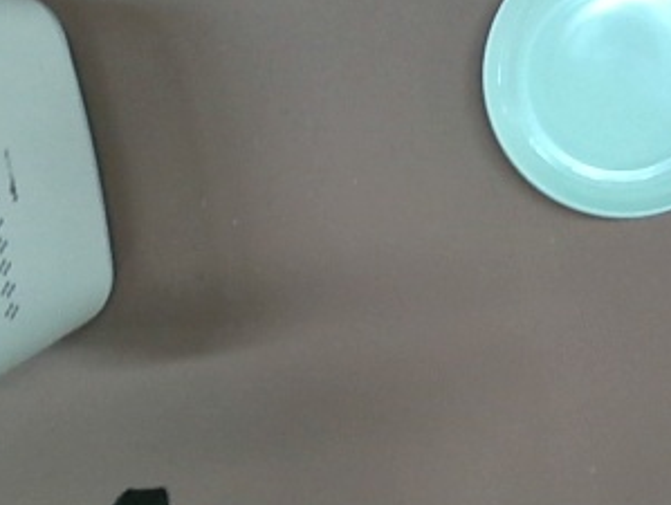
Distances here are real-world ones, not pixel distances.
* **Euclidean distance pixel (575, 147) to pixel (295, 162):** 0.205 m
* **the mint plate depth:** 0.581 m
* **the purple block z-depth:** no purple block in this image
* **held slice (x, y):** not visible
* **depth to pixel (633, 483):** 0.655 m
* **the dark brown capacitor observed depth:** not in this picture
